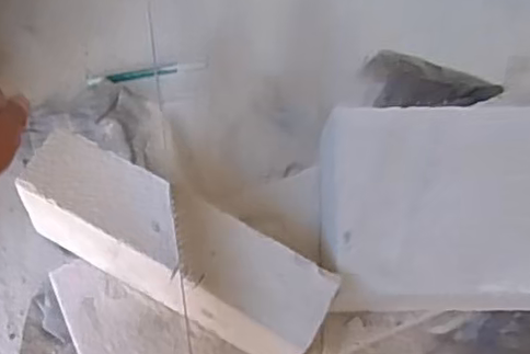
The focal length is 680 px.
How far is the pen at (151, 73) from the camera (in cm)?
86.0
